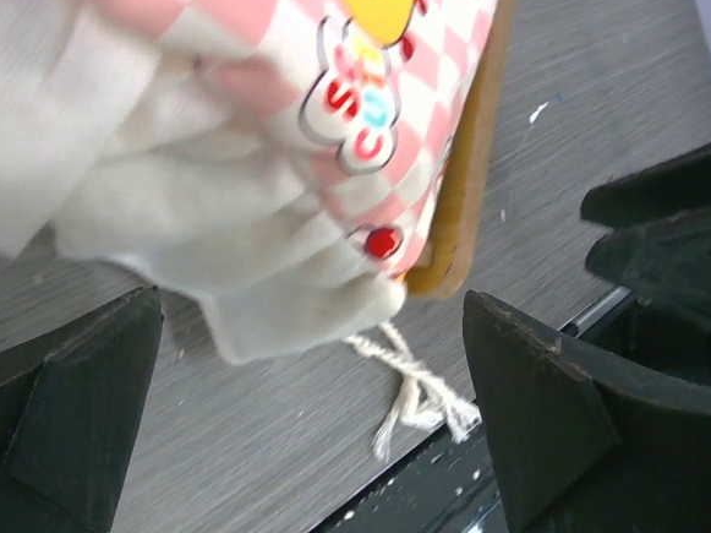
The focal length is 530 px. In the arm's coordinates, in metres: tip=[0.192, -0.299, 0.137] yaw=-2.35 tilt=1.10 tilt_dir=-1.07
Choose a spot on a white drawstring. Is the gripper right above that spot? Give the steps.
White drawstring: at (417, 413)
Spot straight below the gripper: (207, 311)
Gap right in the image ≈ 0.137 m
Gap up in the image ≈ -0.056 m
Image right, in the arm's axes = (cos(yaw), sin(yaw)) = (cos(-2.35), sin(-2.35)) = (-0.703, -0.711)
Image up, in the arm's axes = (-sin(yaw), cos(yaw)) = (0.711, -0.703)
Move = gap right × image right + gap up × image up = 0.137 × (-0.703, -0.711) + (-0.056) × (0.711, -0.703) = (-0.136, -0.058) m
Goal = tip + move = (0.192, -0.299) + (-0.136, -0.058) = (0.056, -0.357) m
Length of the move = √((-0.136)² + (-0.058)²) = 0.148 m
Lined up (within 0.02 m)? 0.148 ≥ 0.02, so no
